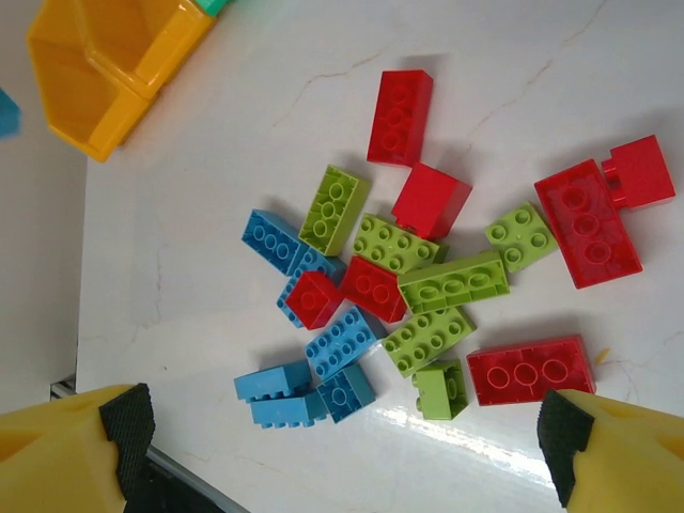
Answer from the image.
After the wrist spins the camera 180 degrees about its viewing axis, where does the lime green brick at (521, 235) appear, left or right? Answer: Left
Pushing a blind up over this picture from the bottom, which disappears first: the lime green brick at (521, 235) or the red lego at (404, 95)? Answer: The lime green brick
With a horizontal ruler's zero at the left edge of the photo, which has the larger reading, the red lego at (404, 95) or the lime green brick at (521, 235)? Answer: The lime green brick
